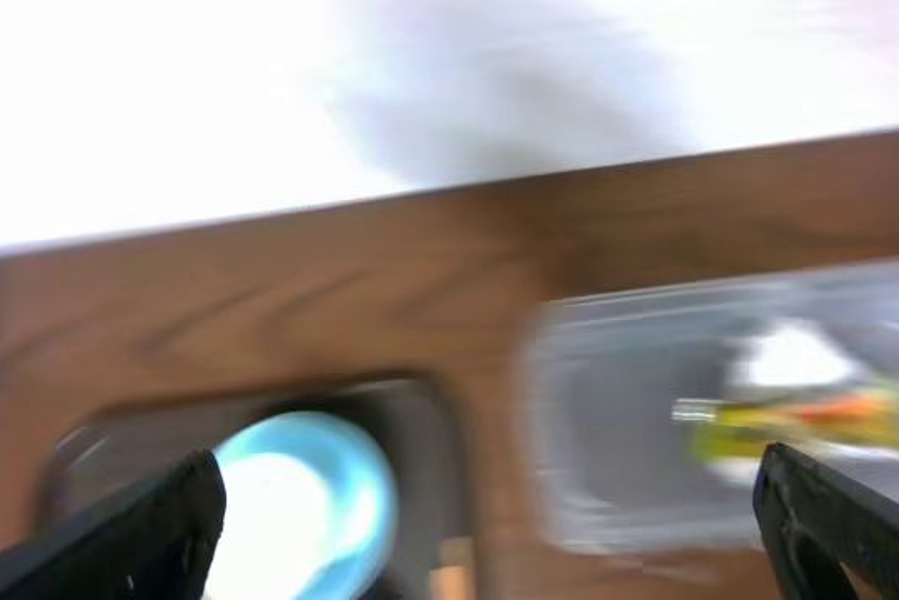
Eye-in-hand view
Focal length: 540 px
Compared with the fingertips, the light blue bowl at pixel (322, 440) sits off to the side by 10cm left.
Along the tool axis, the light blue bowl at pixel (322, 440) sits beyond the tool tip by 20cm.
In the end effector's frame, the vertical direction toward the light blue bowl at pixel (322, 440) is down.
